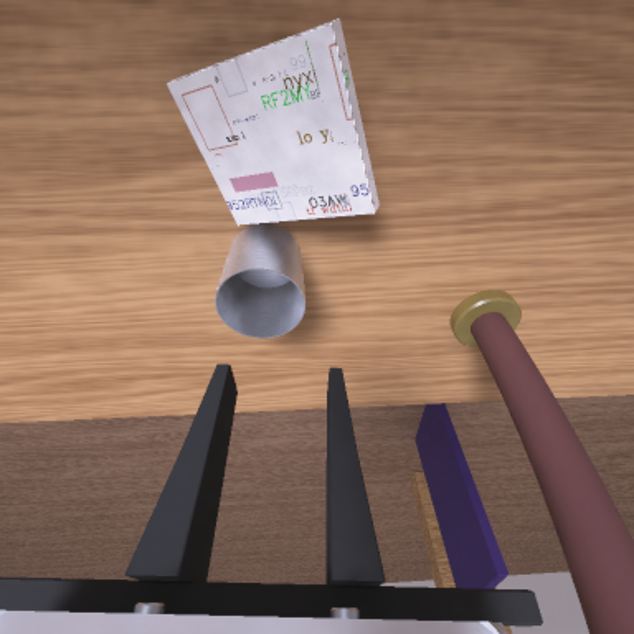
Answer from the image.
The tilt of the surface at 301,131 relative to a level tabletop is 26 degrees.
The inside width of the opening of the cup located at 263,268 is 8.5 cm.
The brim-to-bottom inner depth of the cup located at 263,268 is 8.5 cm.
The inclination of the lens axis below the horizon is 49 degrees.
